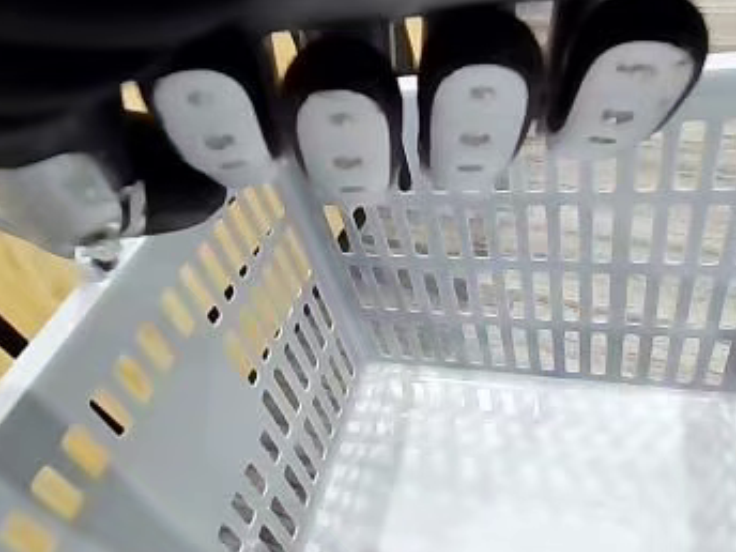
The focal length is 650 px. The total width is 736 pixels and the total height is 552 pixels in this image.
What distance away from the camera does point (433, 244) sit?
341 millimetres

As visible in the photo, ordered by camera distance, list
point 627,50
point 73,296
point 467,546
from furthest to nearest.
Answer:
point 467,546 > point 73,296 > point 627,50

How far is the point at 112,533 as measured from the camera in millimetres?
227

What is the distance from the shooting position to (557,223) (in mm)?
308

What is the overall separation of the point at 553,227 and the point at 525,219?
1.3cm

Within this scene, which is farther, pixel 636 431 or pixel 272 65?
pixel 636 431

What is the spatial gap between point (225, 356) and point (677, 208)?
214 millimetres

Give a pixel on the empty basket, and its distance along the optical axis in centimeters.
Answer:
[576, 292], 34.0 centimeters

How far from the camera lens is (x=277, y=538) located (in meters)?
0.331

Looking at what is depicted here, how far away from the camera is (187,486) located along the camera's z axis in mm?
265

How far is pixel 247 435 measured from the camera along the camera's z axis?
308mm

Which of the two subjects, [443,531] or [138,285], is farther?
[443,531]

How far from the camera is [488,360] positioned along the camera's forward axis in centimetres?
40.0

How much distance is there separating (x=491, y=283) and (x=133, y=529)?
0.759ft

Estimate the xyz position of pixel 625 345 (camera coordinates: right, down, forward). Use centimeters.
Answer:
(13.9, 3.7, 36.0)

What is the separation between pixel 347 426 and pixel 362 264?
0.101 metres

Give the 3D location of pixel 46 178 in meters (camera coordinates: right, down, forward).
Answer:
(-0.040, -0.012, 0.077)

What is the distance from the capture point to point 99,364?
8.67 inches
